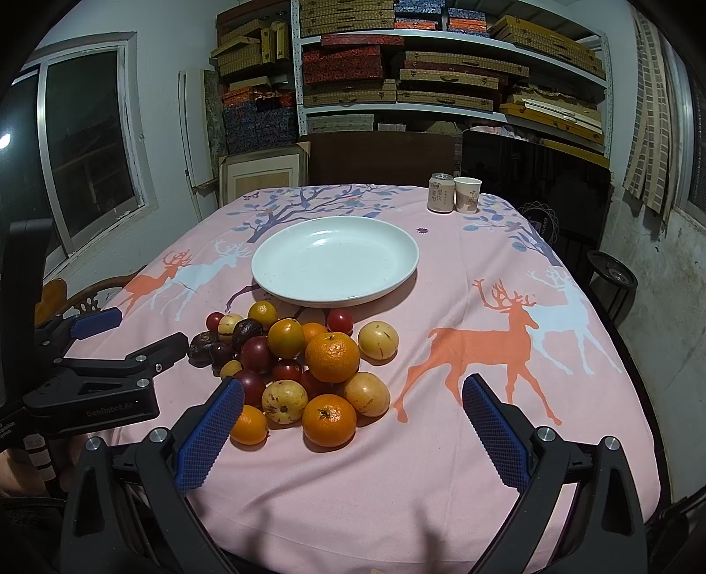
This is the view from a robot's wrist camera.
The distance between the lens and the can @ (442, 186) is 580 mm.
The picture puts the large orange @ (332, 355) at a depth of 217 mm.
